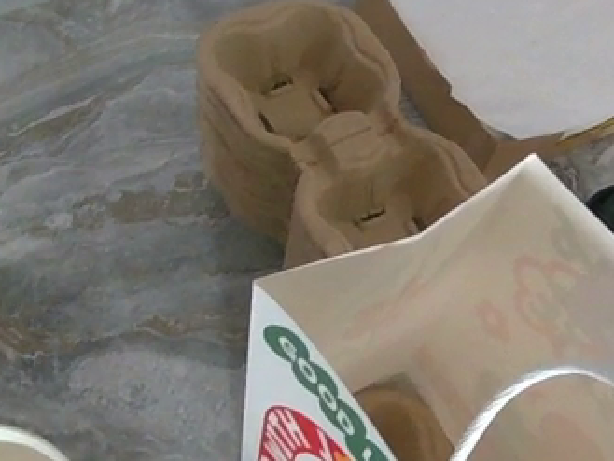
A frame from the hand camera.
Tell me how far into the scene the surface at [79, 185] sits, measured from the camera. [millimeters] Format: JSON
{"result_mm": 540}
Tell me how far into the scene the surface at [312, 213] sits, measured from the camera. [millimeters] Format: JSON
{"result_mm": 387}
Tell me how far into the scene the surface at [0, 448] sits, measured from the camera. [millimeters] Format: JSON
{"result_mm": 300}
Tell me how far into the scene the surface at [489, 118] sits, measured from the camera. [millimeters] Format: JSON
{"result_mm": 535}
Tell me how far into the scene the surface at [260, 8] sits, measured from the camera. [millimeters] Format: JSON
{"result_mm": 455}
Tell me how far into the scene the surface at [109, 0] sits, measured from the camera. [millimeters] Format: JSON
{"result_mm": 636}
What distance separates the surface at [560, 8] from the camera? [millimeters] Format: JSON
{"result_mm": 612}
